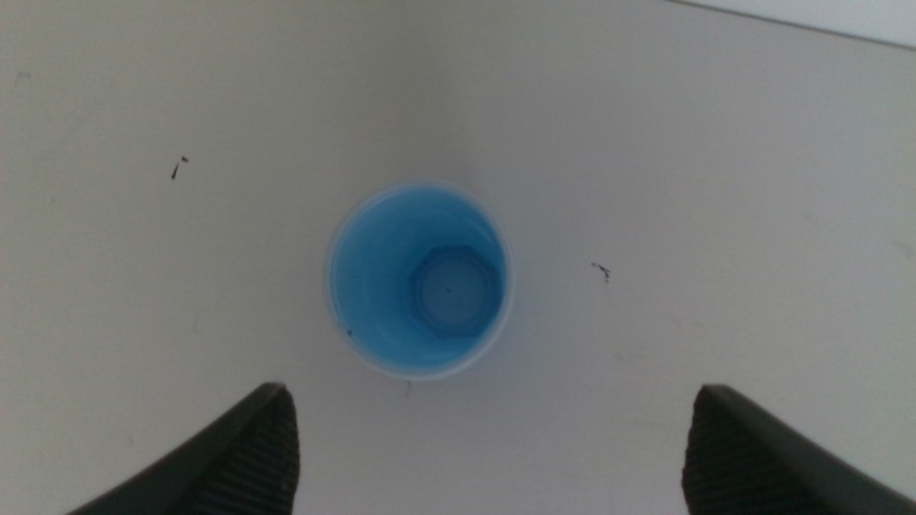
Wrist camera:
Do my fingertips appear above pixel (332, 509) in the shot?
Yes.
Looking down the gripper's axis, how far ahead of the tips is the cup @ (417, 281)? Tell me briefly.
Approximately 18.8 centimeters.
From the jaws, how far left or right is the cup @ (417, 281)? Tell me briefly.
2.7 centimeters to the left or so.
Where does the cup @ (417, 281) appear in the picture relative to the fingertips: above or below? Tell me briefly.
The cup @ (417, 281) appears above the fingertips in the picture.
